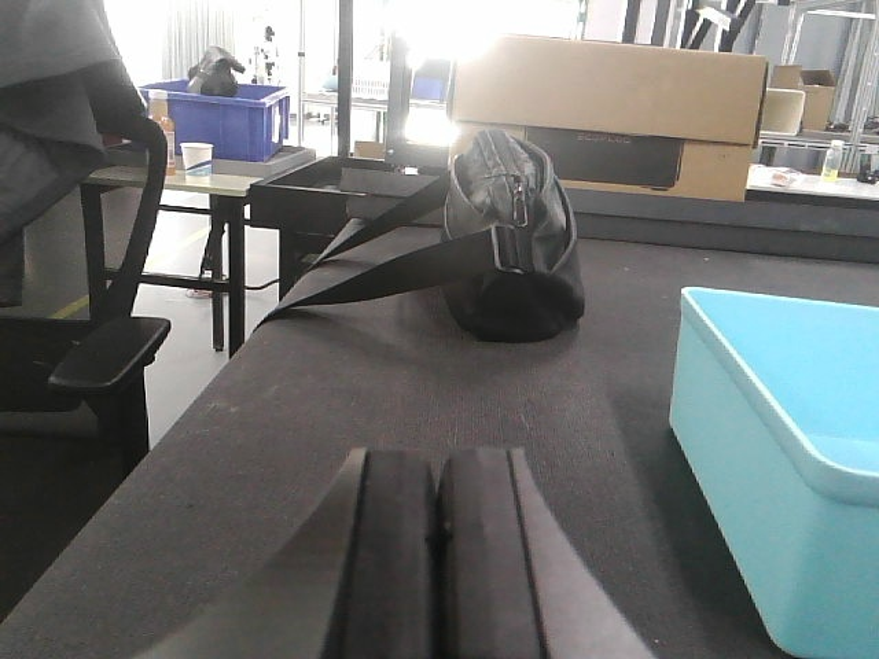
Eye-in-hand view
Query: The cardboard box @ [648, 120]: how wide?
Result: The cardboard box @ [648, 120]: about 223 millimetres.
